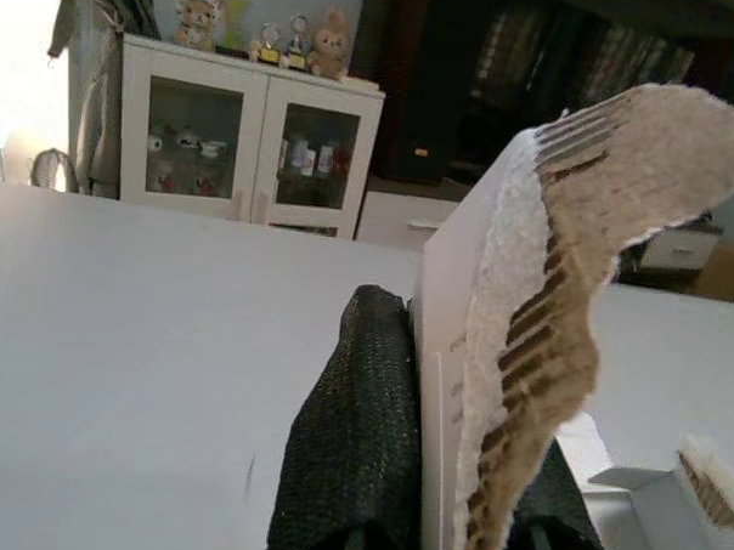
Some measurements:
If you measured from the camera, would the surface at (415, 483) or the surface at (246, 187) be closer?
Options: the surface at (415, 483) | the surface at (246, 187)
the surface at (415, 483)
I'd like the distance from the camera to the surface at (0, 548).
Options: 2.1 in | 8.1 in | 1.1 in | 4.1 in
8.1 in
Quick one: depth of the surface at (410, 313)?
Options: 5.9 in | 1.8 in | 3.2 in | 10.8 in
3.2 in
Quick check: how far is the surface at (208, 33) from the surface at (415, 483)?
Options: 55.3 in | 27.4 in | 111.7 in | 13.5 in
55.3 in
So how far away from us is the surface at (102, 62) in this picture?
Options: 49.0 in | 102.5 in
49.0 in
Please give distance of the surface at (410, 313) from the surface at (246, 187).
Options: 163.1 in | 89.0 in | 26.5 in | 48.6 in
48.6 in
How far is the surface at (0, 548) located from the surface at (102, 62)?
Options: 34.9 in | 15.4 in | 52.5 in | 23.2 in
52.5 in
